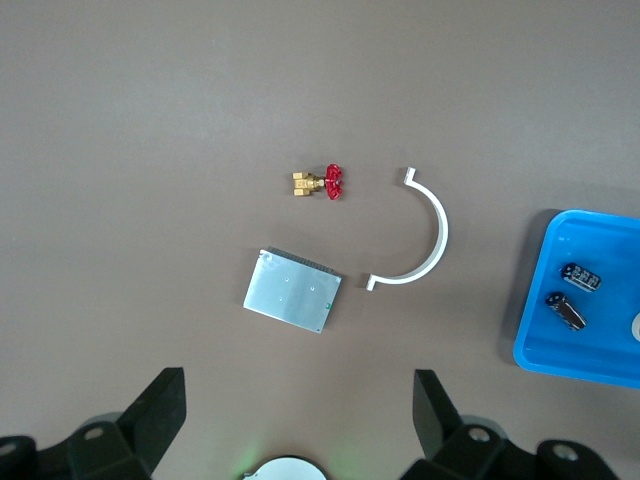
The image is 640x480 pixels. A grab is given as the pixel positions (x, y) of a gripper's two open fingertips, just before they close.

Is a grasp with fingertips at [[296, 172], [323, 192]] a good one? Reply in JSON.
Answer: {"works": false, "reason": "finger_hits_object"}

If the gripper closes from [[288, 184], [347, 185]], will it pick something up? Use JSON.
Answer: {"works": true}

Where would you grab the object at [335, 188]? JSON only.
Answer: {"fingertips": [[290, 188], [345, 176]]}

